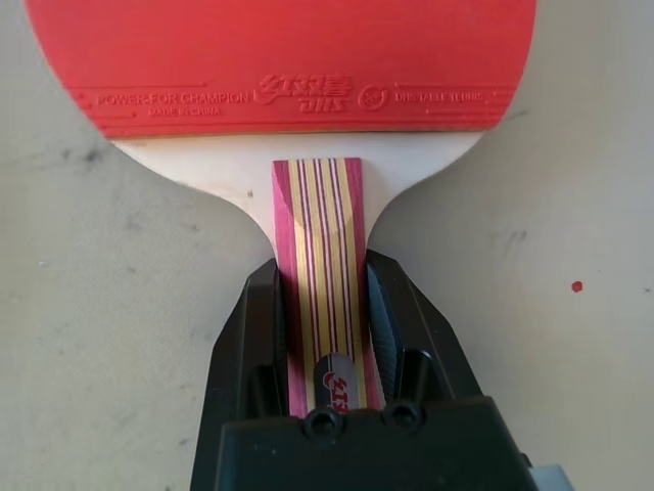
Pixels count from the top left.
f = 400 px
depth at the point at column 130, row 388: 13.0 centimeters
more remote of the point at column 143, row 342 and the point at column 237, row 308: the point at column 143, row 342
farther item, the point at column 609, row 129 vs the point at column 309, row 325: the point at column 609, row 129
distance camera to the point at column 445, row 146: 11.5 centimeters
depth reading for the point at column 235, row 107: 10.4 centimeters
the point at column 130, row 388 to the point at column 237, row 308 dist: 6.0 centimeters
